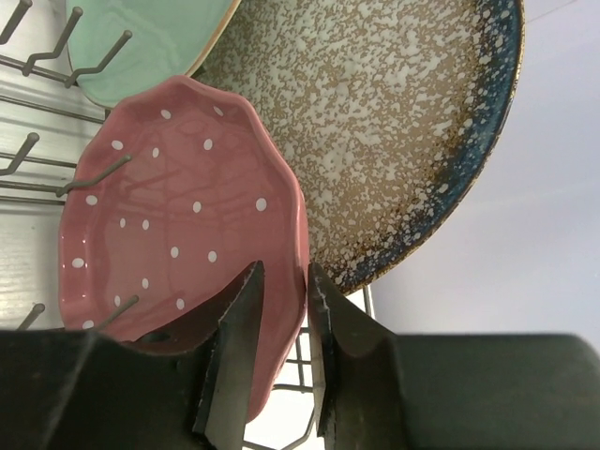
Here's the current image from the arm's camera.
- Could you tell me how far to the left or right the pink dotted plate located at [204, 202] is from the fingers?
- Left by 4.3 centimetres.
- Hey, is the mint green plate located at [175, 32] within 20 centimetres of your fingertips right now? Yes or no?
- Yes.
- For the next grasp on the large speckled plate located at [382, 97], shift left or shift right?
- Right.
- 20 centimetres forward along the gripper axis — would that still leave it short of the large speckled plate located at [382, 97]? Yes or no?
- No.
- Quick check: fingertips to the pink dotted plate located at [204, 202], along the approach axis, how far?
- Roughly 4.9 centimetres.
